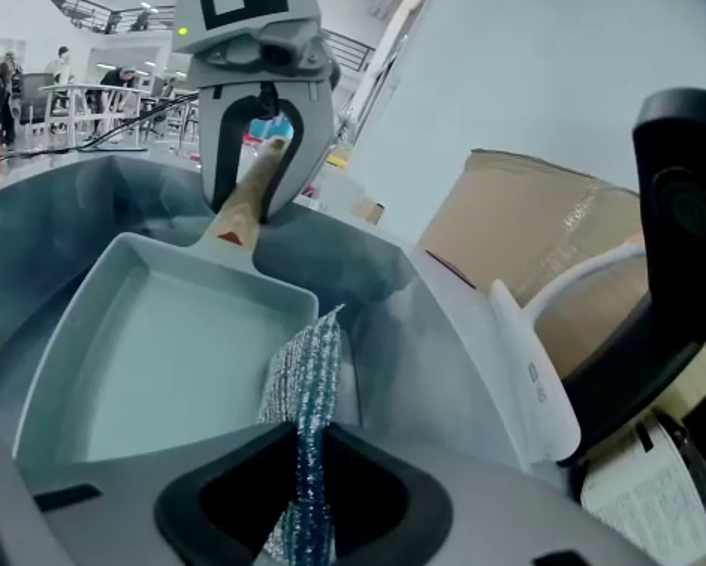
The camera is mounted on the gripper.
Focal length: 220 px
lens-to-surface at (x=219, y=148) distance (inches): 5.5
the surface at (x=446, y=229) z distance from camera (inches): 17.1
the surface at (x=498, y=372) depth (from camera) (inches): 4.9
